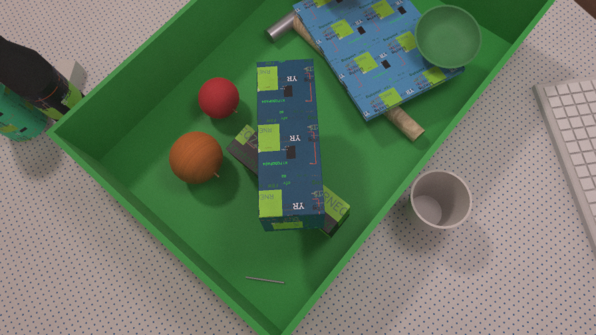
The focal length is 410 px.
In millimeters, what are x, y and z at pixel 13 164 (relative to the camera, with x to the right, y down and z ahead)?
(-450, -5, 645)

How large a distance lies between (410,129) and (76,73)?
54.8 cm

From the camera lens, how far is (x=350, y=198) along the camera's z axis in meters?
0.61

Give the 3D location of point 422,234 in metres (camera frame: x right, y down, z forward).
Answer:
(0.180, 0.097, 0.589)

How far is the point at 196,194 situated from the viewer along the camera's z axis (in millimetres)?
616

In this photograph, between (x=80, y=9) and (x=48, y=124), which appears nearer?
(x=48, y=124)

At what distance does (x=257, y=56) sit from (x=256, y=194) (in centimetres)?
24.0

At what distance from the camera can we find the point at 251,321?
447 mm

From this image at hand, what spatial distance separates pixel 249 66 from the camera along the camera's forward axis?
2.242 ft

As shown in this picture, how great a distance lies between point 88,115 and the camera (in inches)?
22.01

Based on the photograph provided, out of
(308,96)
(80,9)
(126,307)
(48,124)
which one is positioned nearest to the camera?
(308,96)

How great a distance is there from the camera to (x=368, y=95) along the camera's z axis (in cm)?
60.1

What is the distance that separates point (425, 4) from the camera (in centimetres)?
71.0

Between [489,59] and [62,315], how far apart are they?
0.76 meters

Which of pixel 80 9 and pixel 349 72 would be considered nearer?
pixel 349 72

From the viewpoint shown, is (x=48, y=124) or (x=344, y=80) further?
(x=48, y=124)

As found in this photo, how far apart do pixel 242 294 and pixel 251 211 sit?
11.8cm

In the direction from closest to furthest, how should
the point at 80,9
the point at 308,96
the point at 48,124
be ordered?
1. the point at 308,96
2. the point at 48,124
3. the point at 80,9

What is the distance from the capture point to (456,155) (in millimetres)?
625

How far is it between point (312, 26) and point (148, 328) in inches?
20.18

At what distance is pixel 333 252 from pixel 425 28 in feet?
1.17

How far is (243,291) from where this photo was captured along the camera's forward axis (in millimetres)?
570

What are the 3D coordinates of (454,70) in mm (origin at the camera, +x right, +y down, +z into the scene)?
(231, -144, 601)
